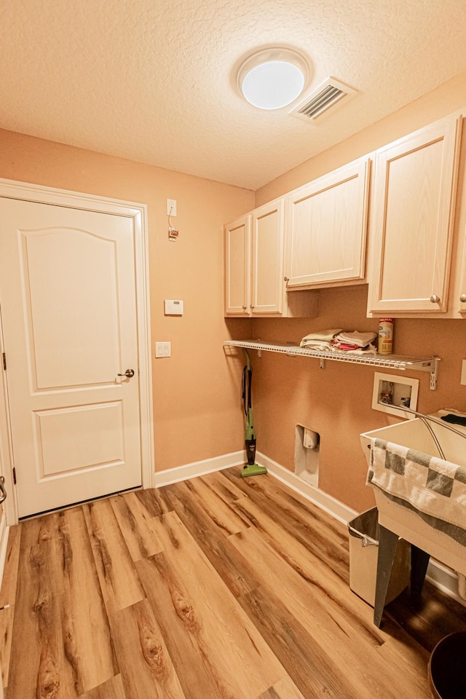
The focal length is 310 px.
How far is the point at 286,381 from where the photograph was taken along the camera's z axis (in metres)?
2.58

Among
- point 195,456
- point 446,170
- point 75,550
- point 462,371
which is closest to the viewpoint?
point 446,170

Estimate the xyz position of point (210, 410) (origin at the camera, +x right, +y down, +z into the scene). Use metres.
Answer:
(-0.20, 0.55, 2.79)

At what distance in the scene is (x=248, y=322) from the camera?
297 centimetres

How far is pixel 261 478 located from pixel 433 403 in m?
1.62

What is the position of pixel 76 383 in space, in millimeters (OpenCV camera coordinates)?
(-1120, 242, 2205)

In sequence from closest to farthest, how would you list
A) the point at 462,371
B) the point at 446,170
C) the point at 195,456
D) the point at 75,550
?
the point at 446,170 < the point at 462,371 < the point at 75,550 < the point at 195,456

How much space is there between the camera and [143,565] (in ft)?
5.74

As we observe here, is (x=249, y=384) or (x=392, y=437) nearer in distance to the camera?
(x=392, y=437)

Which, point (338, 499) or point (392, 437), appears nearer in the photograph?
point (392, 437)

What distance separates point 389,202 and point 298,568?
6.45 ft

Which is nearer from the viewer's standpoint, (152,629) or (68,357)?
(152,629)

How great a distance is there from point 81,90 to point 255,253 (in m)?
1.35

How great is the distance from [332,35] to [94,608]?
9.03 feet

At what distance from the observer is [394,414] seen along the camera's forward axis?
69.9 inches

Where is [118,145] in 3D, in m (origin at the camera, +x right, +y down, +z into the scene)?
(-0.77, -1.37, 2.08)

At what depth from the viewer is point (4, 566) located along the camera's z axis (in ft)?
5.66

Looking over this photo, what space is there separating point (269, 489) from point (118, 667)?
1516 mm

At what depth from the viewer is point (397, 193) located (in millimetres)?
1414

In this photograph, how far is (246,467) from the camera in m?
2.82

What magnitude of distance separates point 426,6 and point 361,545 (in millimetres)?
2207

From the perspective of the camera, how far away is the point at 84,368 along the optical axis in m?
2.22

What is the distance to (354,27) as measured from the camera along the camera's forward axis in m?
1.22
